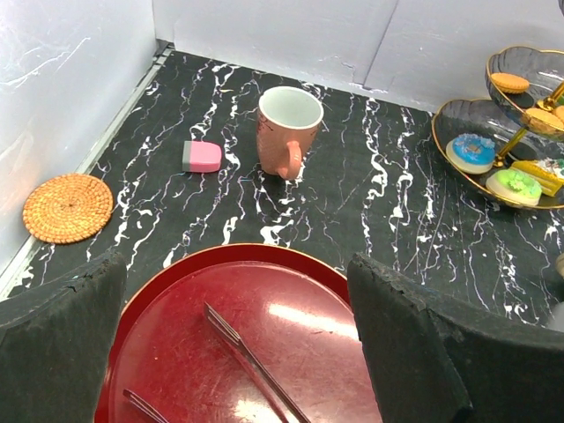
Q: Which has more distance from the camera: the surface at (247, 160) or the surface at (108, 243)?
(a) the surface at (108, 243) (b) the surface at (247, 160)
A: b
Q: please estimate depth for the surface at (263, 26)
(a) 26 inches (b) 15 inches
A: a
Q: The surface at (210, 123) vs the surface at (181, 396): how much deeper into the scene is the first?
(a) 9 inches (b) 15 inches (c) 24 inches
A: a
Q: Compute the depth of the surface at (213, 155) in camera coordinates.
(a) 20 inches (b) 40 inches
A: a
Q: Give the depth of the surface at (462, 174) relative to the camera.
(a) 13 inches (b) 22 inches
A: b
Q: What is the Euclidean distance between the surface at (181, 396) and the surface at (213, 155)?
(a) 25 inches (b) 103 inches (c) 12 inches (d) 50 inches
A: c
